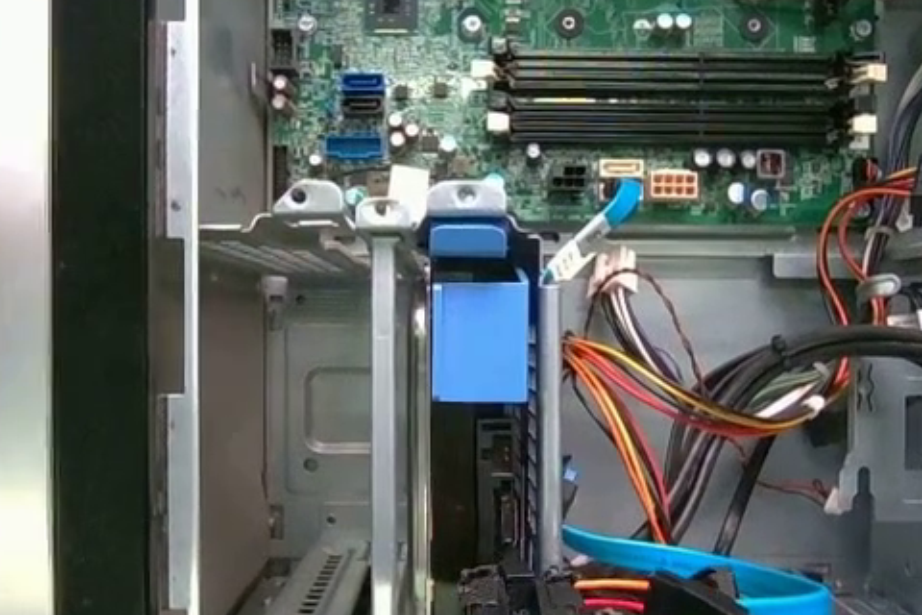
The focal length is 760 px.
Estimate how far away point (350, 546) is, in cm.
31.0
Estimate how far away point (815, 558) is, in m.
0.321
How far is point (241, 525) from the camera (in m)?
0.263
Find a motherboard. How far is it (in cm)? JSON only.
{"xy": [542, 27], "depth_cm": 30.3}
